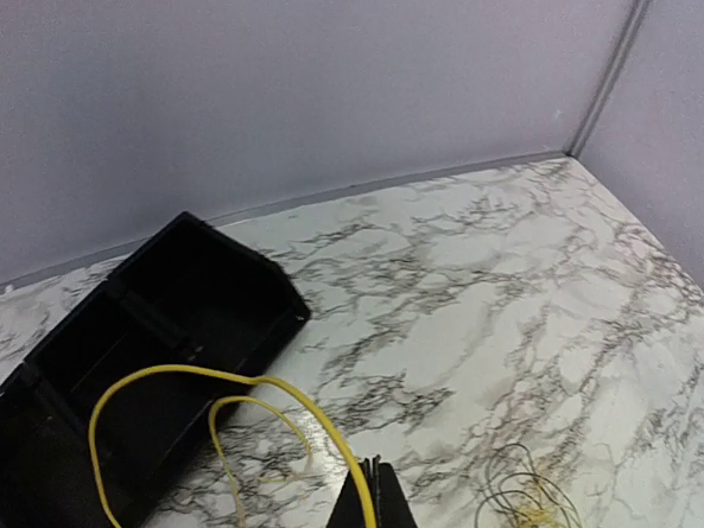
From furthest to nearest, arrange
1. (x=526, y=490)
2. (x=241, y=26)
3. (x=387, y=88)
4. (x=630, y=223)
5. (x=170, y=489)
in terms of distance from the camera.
(x=630, y=223) > (x=387, y=88) > (x=241, y=26) > (x=526, y=490) > (x=170, y=489)

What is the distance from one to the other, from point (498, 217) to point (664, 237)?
16.16 inches

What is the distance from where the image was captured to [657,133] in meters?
0.599

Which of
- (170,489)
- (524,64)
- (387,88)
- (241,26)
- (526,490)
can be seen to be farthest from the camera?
(524,64)

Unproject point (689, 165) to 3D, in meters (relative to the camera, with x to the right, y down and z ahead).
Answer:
(0.631, -0.190, 0.552)

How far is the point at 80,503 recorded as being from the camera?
0.274 meters

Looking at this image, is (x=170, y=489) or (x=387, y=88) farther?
(x=387, y=88)

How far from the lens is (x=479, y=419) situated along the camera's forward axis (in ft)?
1.246

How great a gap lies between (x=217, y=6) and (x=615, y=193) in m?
0.820

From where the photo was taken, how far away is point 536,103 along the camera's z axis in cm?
64.6

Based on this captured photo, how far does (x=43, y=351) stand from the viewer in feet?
0.980

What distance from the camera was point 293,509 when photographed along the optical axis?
31.0 cm

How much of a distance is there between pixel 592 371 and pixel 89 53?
67.8 cm

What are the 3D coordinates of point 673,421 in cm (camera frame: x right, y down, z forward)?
(41.8, 20.5, 37.6)

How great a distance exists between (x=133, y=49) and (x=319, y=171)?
0.311 metres

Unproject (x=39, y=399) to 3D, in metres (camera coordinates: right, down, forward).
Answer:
(-0.276, 0.116, 0.266)

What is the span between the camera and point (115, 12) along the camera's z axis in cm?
29.8

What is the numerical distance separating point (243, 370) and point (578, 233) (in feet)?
1.814

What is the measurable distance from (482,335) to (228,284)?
1.001 ft

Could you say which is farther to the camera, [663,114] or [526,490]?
[663,114]

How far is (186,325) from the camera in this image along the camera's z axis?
1.379 ft

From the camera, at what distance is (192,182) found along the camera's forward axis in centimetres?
49.2

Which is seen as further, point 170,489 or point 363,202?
point 363,202
